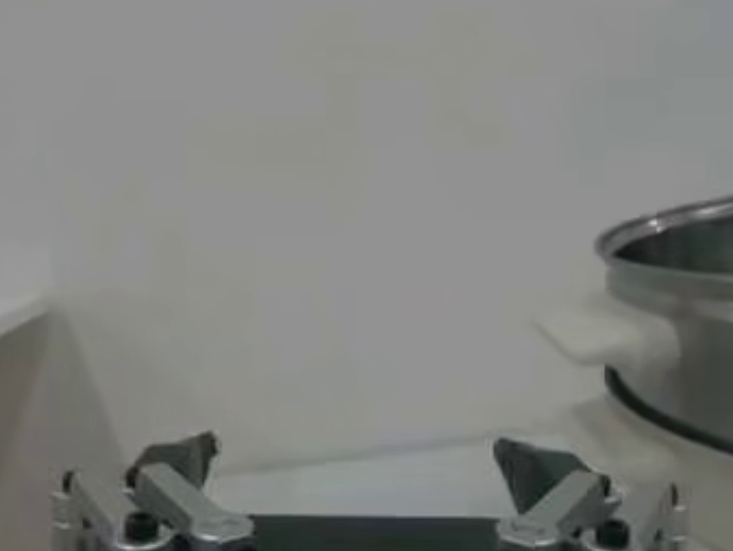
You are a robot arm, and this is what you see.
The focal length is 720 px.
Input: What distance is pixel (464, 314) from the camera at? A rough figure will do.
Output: 27 inches.
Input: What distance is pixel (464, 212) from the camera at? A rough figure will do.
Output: 26 inches.
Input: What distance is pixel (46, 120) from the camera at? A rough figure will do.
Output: 26 inches.
